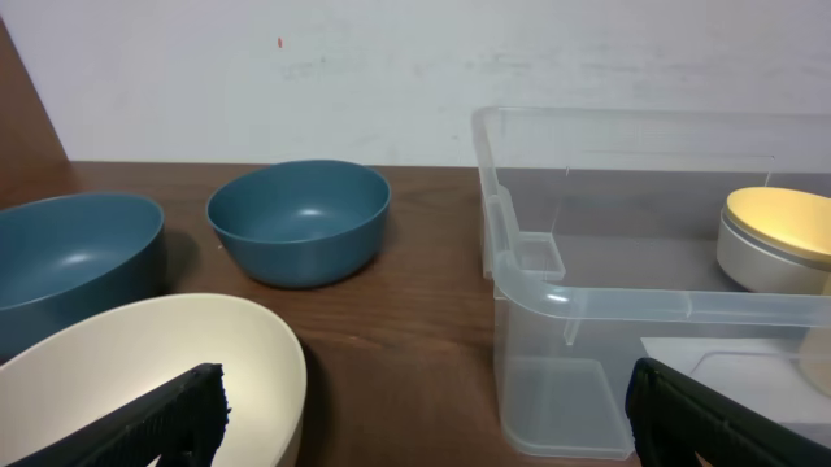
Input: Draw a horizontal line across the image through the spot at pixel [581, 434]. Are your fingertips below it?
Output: no
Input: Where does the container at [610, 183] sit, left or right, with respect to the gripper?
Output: right
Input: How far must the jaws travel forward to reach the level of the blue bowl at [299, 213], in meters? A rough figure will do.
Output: 0.36 meters
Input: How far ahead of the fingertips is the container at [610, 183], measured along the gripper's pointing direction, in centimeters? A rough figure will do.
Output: 32 centimeters
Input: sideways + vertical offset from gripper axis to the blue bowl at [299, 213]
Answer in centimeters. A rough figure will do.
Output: left 13 centimeters and down 11 centimeters
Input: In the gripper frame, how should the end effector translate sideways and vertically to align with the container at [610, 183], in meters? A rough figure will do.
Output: right 0.19 meters and down 0.06 meters
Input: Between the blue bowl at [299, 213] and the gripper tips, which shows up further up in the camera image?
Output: the blue bowl at [299, 213]
